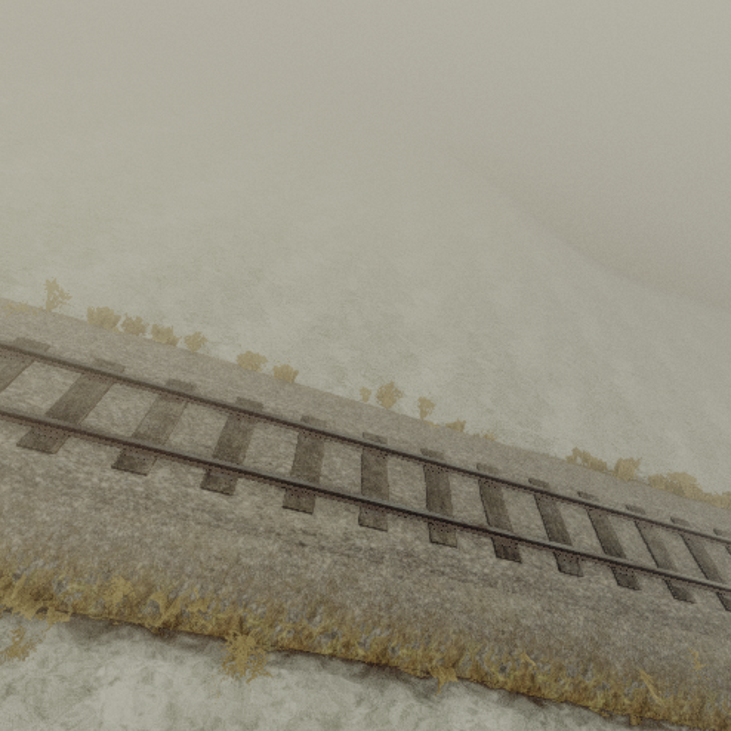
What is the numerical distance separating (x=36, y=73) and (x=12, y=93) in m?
5.07

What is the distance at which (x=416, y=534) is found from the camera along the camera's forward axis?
8.90 m

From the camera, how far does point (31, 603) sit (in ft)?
22.0

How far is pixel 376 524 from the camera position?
873 centimetres

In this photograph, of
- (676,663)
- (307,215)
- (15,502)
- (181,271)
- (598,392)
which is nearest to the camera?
(15,502)

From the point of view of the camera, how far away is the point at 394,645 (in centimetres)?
760

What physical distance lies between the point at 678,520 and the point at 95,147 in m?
26.8

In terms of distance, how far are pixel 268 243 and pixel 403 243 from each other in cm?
865

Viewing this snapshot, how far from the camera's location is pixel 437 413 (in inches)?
546

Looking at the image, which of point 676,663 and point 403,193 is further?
point 403,193

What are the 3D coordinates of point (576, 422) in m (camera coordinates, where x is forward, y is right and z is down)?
(16.19, 7.40, 1.98)

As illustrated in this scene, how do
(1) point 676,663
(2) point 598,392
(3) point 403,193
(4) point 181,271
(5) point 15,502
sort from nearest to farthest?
(5) point 15,502 < (1) point 676,663 < (4) point 181,271 < (2) point 598,392 < (3) point 403,193

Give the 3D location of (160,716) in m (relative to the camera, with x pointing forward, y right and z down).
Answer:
(6.42, -2.70, 4.65)

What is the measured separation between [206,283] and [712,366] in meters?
28.4

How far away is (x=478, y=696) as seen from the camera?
7.71 metres

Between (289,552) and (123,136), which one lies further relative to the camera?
(123,136)

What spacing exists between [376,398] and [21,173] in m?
15.6

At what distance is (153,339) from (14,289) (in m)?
4.19

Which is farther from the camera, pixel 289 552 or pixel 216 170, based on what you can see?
pixel 216 170

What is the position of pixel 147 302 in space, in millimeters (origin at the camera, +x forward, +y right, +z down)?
(13697, -6112, -1778)

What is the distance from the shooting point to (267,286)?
1673cm
